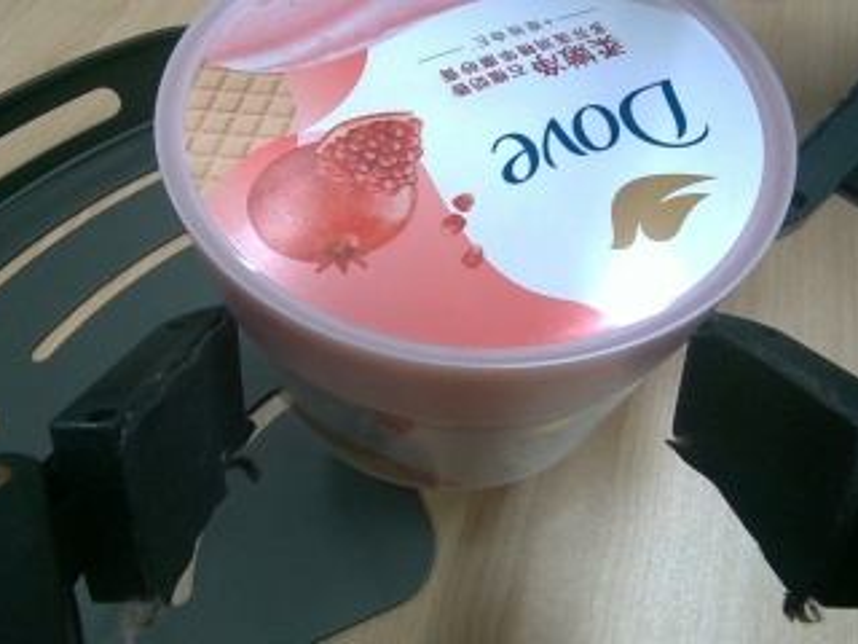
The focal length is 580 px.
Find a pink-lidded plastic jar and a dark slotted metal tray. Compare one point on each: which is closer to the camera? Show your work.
Pink-lidded plastic jar: at (481, 181), depth: about 7.4 cm
Dark slotted metal tray: at (317, 543), depth: about 16.3 cm
Compare the depths: 7.4 < 16.3
Closer: pink-lidded plastic jar
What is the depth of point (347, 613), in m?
0.154
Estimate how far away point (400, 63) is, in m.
0.083
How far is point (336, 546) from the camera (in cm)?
16.2
